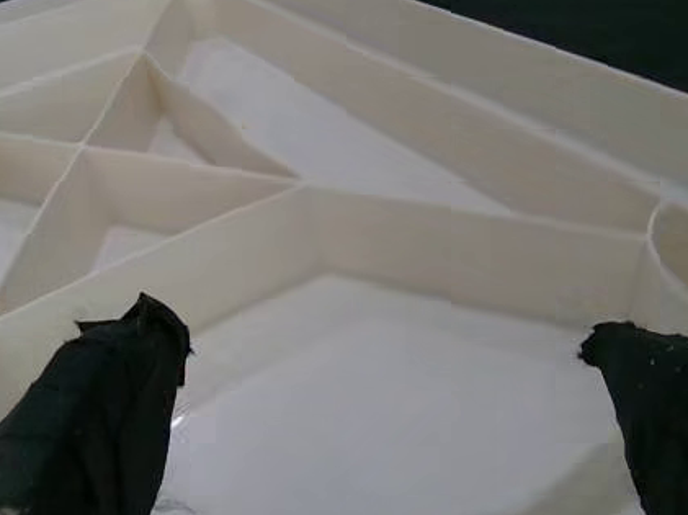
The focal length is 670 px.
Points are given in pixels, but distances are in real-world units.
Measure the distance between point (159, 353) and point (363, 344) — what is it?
103mm

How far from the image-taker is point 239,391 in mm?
182

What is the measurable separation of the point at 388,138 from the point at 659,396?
200mm

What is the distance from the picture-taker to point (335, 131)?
27.8 cm

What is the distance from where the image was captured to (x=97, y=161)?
23.8 cm

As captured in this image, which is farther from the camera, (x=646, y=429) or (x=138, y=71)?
(x=138, y=71)

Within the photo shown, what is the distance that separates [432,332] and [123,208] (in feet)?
0.41

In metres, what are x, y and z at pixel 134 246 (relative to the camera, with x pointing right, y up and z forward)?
(-0.076, 0.004, 0.241)

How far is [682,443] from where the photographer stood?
7.7 cm

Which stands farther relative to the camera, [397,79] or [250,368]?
[397,79]

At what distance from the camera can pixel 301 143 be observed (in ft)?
0.90

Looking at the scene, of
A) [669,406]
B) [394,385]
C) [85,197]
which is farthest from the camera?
[85,197]

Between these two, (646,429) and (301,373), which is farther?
(301,373)

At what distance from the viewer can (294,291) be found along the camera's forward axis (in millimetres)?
212

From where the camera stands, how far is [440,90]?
9.74 inches

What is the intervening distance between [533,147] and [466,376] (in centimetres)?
8.6

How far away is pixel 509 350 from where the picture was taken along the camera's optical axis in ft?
0.59

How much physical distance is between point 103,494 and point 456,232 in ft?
0.45

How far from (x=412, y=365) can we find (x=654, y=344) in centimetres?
9.9

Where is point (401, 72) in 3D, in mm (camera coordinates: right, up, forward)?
(23, 73, 261)

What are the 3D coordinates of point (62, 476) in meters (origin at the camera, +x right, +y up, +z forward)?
(-0.027, -0.021, 0.064)

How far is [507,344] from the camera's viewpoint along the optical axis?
0.595 ft

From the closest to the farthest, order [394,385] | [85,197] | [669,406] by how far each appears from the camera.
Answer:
[669,406]
[394,385]
[85,197]
